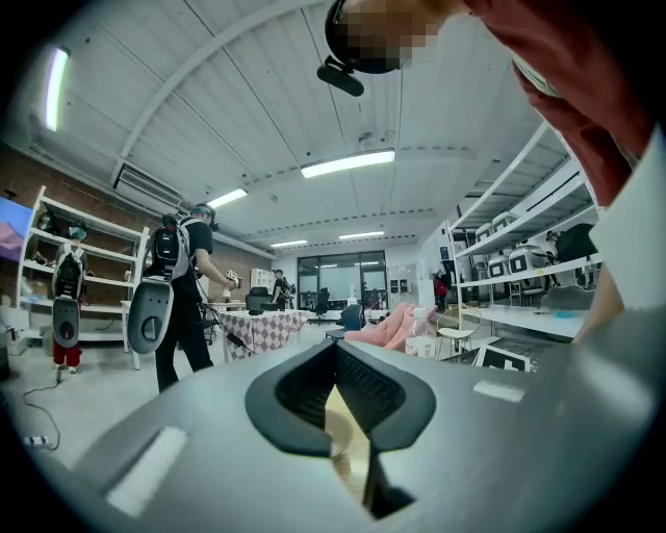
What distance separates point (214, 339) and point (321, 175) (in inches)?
146.10

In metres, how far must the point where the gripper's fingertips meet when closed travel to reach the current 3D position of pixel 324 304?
5.139

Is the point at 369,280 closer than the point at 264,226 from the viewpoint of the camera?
No

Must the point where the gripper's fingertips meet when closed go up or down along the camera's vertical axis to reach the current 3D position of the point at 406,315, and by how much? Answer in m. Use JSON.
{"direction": "down", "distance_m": 0.428}

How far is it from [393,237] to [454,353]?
3.854m

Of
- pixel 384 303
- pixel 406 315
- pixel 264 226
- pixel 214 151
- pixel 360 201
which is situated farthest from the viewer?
pixel 384 303

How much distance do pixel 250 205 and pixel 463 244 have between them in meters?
6.754

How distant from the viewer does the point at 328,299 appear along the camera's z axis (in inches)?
202.47

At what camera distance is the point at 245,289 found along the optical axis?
14.637 feet

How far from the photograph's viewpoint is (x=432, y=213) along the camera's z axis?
3.381 metres

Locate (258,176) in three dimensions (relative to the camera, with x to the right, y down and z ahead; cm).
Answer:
(-116.8, -140.4, 222.4)

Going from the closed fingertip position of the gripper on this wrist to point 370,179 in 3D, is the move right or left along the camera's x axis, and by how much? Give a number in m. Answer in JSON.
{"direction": "right", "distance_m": 0.684}

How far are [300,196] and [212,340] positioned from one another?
3.371 m

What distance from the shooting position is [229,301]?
12.530 feet

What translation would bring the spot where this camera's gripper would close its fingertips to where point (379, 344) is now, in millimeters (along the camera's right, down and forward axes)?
(440, 697, 1206)

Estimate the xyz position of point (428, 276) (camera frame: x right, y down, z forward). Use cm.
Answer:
(316.9, 44.0, 460.9)

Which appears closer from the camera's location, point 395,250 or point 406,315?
point 406,315

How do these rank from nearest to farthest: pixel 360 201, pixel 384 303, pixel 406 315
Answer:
pixel 406 315
pixel 360 201
pixel 384 303

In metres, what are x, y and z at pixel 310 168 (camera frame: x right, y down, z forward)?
(-0.247, -1.167, 1.748)

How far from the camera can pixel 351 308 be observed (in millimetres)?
2390

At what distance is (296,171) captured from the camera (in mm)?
2170

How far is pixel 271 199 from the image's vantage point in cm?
289.8

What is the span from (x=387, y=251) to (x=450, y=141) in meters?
3.727

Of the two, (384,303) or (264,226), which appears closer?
(264,226)

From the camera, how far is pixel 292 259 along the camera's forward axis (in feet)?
18.215

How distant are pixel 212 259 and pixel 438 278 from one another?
6.616 metres

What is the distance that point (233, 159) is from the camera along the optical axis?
1798 millimetres
